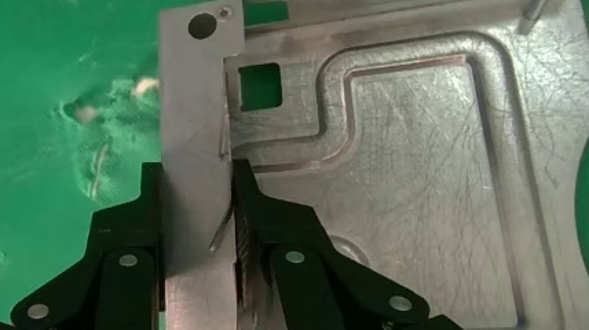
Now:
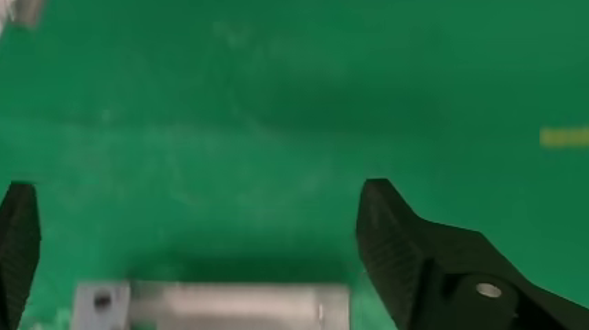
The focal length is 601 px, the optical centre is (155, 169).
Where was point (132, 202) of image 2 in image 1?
out of view
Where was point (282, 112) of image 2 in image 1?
out of view
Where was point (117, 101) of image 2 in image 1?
out of view
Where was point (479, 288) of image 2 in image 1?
on the gripper
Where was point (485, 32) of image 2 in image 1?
out of view
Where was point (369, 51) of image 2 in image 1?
out of view
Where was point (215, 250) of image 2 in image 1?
out of view
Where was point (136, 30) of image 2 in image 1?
out of view
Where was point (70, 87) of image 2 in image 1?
out of view
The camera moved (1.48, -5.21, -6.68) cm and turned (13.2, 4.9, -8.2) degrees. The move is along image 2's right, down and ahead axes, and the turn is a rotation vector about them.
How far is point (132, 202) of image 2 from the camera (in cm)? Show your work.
Same point in image 1: out of view, so can't triangulate
Depth by eye ≈ 29.6 cm
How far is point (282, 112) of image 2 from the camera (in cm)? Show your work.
Same point in image 1: out of view, so can't triangulate
Depth by eye ≈ 29.8 cm
